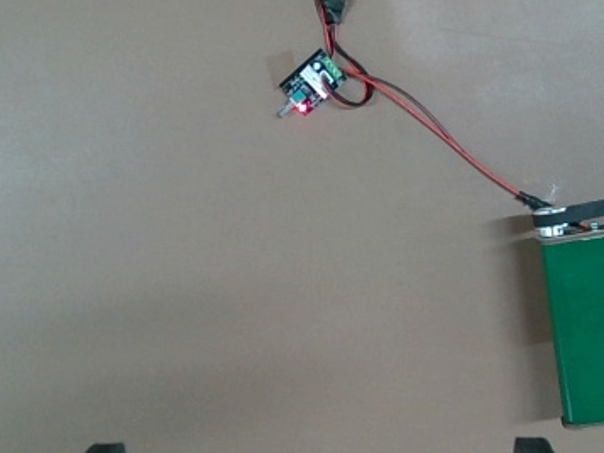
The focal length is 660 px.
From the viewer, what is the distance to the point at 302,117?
0.573 meters

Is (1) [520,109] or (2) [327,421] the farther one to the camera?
(2) [327,421]

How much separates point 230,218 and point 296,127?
0.326 feet

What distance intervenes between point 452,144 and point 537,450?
452mm

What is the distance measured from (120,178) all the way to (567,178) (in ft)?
1.291

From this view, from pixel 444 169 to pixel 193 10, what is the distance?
0.843 ft

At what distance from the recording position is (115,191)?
0.596 metres

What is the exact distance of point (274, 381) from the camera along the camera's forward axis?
0.601 meters

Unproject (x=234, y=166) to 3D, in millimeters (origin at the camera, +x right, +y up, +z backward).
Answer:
(-58, 53, -583)

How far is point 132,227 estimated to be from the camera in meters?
0.598

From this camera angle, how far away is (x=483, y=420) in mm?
587

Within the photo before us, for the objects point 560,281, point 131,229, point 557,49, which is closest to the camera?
point 560,281

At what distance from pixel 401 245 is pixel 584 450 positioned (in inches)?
9.99

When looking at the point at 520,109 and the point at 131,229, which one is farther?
the point at 131,229

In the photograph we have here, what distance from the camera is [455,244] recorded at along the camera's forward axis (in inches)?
22.54

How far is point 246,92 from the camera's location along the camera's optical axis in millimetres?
575

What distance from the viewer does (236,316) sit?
1.962 feet

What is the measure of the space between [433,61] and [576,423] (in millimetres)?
323

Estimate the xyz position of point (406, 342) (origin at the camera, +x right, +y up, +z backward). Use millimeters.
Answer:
(95, -104, -586)

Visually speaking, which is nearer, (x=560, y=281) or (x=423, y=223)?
(x=560, y=281)

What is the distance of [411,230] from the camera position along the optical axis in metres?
0.575

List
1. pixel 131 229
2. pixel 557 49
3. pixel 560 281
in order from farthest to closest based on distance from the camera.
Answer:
pixel 131 229 → pixel 557 49 → pixel 560 281

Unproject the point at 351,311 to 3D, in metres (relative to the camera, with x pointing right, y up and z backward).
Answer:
(0.045, -0.076, -0.588)
